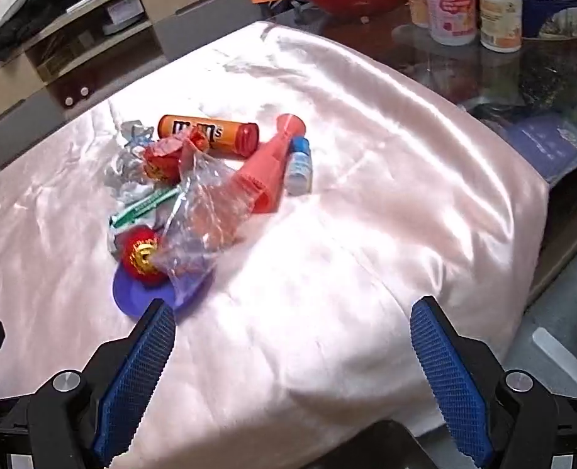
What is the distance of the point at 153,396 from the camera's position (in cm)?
21.4

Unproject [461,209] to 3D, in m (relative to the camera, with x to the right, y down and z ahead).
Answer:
(0.115, -0.015, 0.239)

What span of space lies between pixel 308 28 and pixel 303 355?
0.48 meters

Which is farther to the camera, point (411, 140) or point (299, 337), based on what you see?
point (411, 140)

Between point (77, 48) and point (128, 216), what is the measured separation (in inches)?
58.24

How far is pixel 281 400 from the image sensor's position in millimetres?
203

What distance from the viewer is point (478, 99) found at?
12.66 inches

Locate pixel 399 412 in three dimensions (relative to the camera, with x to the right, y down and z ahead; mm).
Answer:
(96, 156, 303)

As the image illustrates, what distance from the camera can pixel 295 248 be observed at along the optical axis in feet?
0.85

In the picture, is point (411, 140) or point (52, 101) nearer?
point (411, 140)

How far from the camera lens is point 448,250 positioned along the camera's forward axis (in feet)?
0.73

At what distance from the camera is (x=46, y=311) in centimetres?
28.2

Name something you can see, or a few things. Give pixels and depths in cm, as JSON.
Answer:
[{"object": "TV cabinet", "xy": [140, 7], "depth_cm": 126.9}, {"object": "red cone", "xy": [268, 170], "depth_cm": 27.9}, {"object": "blue tin", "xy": [561, 7], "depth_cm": 32.2}, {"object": "small white bottle", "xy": [300, 167], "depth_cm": 28.6}]

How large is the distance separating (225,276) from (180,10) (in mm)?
1466

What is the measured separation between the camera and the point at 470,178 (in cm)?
24.7

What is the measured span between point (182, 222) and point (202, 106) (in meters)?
0.23

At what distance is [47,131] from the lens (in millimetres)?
1364

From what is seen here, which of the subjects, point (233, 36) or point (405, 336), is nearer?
point (405, 336)
